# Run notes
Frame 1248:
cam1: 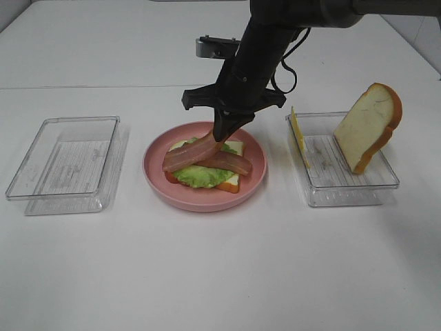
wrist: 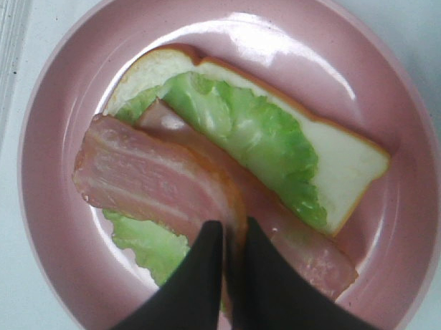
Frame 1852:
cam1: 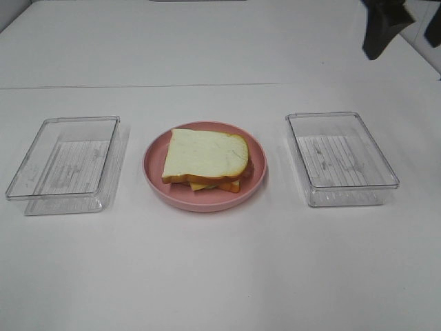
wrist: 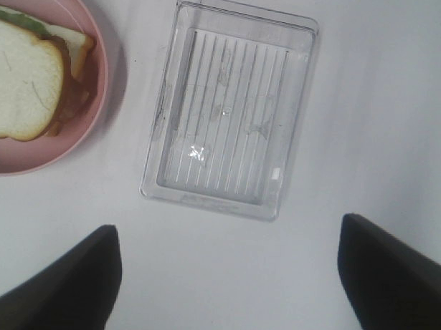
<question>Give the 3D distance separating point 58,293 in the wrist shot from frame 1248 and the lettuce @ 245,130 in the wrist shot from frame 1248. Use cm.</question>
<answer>13.7 centimetres</answer>
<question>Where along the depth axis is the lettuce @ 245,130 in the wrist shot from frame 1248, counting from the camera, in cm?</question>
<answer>16.2 centimetres</answer>
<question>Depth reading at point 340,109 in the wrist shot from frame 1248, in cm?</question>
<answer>17.0 centimetres</answer>
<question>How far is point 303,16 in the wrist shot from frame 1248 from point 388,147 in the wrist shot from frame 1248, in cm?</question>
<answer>7.0 centimetres</answer>
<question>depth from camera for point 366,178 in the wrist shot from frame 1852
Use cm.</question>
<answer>38.7 centimetres</answer>
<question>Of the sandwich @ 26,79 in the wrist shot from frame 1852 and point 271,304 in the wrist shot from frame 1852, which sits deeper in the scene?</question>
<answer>Point 271,304 in the wrist shot from frame 1852</answer>
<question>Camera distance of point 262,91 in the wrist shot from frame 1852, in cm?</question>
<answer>37.5 centimetres</answer>
